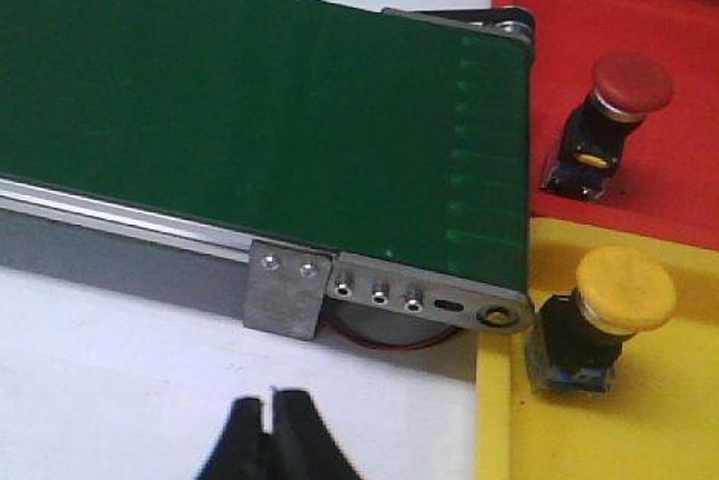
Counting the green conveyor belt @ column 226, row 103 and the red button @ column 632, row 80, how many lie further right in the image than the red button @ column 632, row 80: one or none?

none

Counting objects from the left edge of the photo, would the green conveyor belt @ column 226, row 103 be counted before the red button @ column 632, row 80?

yes

